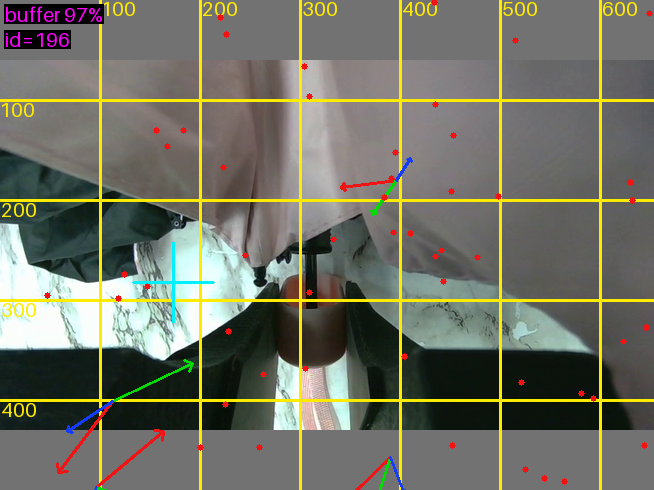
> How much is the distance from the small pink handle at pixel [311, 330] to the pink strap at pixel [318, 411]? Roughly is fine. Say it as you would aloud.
three inches
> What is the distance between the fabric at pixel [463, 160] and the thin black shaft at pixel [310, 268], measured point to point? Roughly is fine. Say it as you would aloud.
three inches
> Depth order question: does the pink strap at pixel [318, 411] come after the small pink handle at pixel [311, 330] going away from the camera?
yes
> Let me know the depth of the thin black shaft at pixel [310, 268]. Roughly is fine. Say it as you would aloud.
five inches
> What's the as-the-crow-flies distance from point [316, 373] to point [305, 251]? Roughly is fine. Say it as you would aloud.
three inches
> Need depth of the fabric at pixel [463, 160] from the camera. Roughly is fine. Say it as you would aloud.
five inches
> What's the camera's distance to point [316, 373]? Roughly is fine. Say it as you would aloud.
seven inches
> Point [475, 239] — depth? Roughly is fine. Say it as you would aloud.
five inches
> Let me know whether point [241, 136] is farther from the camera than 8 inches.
no
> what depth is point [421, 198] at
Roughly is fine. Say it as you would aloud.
five inches
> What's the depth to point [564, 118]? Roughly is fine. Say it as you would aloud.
five inches
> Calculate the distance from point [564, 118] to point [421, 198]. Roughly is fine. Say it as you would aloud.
two inches
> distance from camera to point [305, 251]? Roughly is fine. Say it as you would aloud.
five inches
